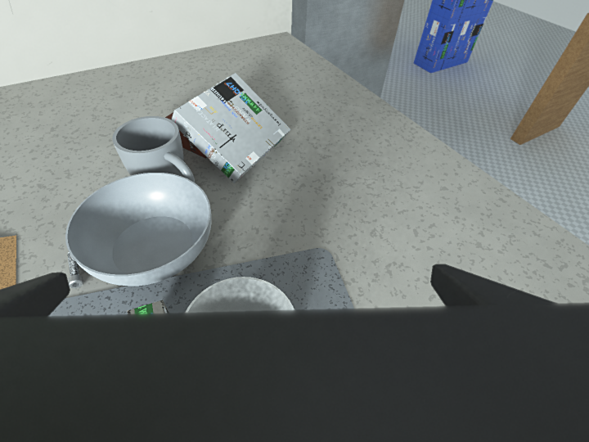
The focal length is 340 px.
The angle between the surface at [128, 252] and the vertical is 90 degrees.
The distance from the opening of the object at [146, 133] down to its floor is 6.3 cm.
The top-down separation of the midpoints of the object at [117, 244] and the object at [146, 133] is 12.1 cm.
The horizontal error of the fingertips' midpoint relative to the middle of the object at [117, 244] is 21.6 cm.
